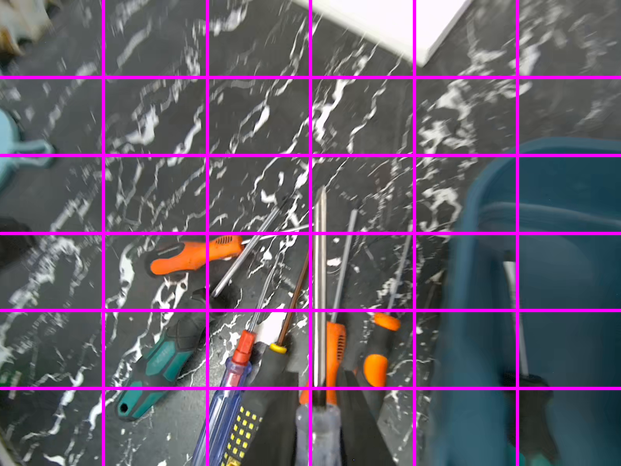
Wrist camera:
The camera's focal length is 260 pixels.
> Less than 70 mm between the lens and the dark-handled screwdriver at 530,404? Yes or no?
No.
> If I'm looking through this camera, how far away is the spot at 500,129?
~226 mm.
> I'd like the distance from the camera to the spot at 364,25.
~261 mm.
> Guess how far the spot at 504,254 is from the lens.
~198 mm.
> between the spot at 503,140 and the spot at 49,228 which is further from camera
The spot at 49,228.
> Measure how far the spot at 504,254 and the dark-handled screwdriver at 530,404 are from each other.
~94 mm.
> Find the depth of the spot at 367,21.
~258 mm.
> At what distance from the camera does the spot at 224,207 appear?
~260 mm.
